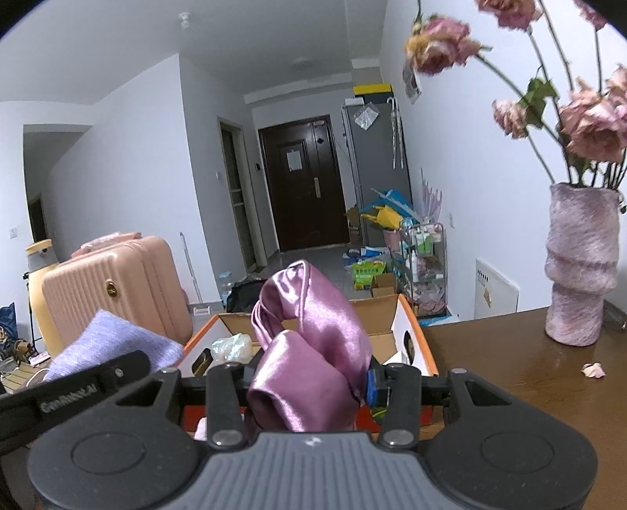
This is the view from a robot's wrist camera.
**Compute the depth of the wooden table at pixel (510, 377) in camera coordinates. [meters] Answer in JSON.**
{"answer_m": 0.308}

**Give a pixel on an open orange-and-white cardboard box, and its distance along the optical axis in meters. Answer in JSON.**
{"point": [414, 345], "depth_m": 0.349}

